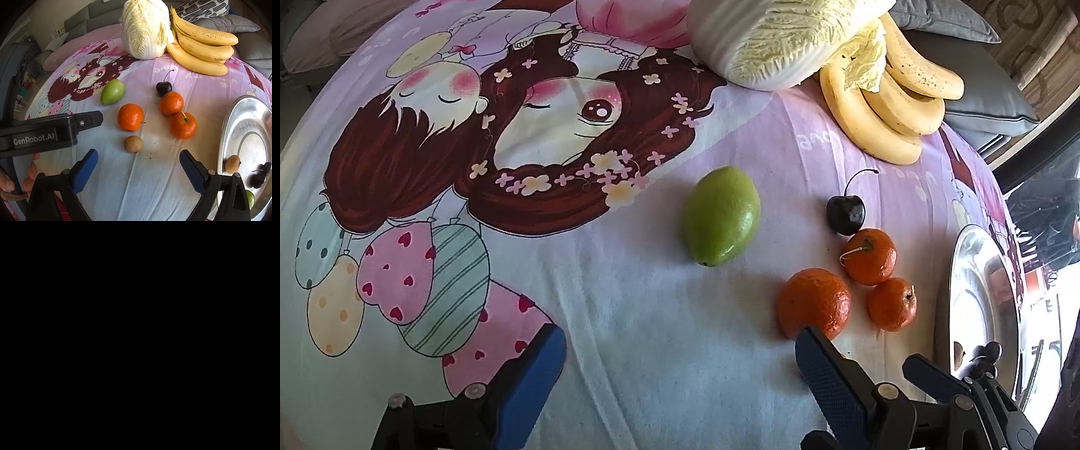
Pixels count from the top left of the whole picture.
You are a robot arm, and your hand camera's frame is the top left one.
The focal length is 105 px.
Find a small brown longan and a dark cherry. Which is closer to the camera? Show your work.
Small brown longan: pixel (133, 144), depth: about 12.8 cm
Dark cherry: pixel (164, 88), depth: about 16.0 cm
Comparison: 12.8 < 16.0
Closer to the camera: small brown longan
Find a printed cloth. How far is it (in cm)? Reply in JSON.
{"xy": [153, 187], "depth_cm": 11.2}
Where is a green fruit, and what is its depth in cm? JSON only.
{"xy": [112, 92], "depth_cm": 16.9}
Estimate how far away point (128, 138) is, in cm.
13.6
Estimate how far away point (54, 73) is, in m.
0.331
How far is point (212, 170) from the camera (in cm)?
6.3
